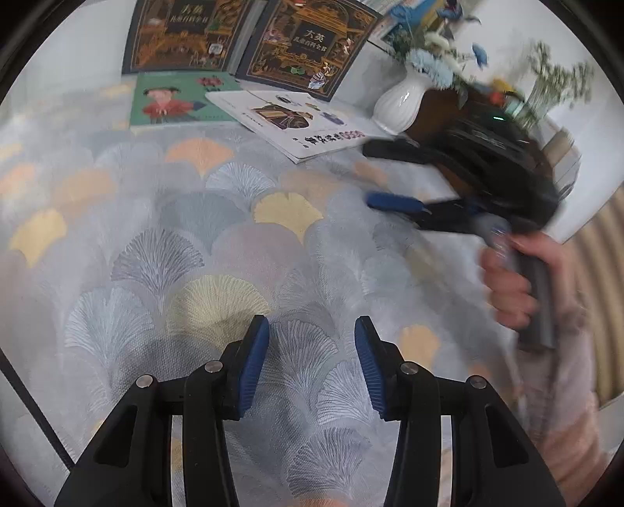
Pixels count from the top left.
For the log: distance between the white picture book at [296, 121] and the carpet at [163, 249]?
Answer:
about 24.2 cm
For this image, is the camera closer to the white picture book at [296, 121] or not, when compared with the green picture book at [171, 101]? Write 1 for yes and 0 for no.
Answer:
0
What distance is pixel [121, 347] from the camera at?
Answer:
about 8.3 cm
